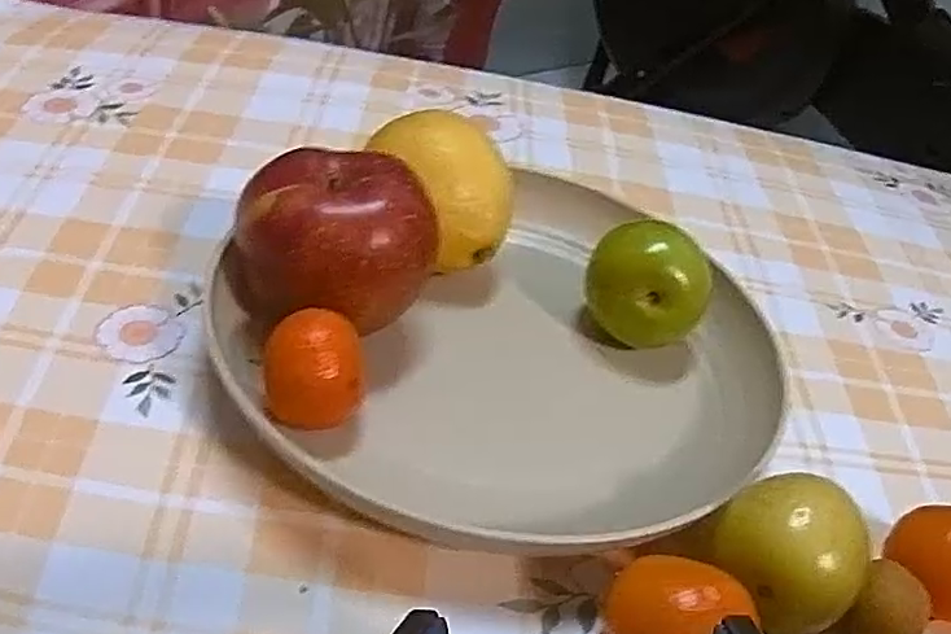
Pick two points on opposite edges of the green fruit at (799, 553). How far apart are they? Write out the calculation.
Real size ~ 4.5 cm
Edge pixels: (749, 486), (844, 612)
Size in pixels = sqrt((844 - 749)**2 + (612 - 486)**2) = 158 px
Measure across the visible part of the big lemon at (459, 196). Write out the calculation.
Real size ~ 6.0 cm
Edge pixels: (412, 113), (493, 255)
Size in pixels = sqrt((493 - 412)**2 + (255 - 113)**2) = 163 px
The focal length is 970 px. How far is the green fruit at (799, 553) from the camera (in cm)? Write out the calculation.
Depth = focal length * real size / size in pixels = 970 * 4.5 / 158 = 27.6 cm
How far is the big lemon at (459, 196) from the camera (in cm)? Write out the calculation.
Depth = focal length * real size / size in pixels = 970 * 6.0 / 163 = 35.7 cm
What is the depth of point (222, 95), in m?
0.435
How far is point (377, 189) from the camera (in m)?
0.287
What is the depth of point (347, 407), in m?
0.277
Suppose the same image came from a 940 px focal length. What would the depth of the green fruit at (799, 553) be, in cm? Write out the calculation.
Depth = focal length * real size / size in pixels = 940 * 4.5 / 158 = 26.8 cm
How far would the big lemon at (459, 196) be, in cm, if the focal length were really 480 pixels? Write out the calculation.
Depth = focal length * real size / size in pixels = 480 * 6.0 / 163 = 17.7 cm
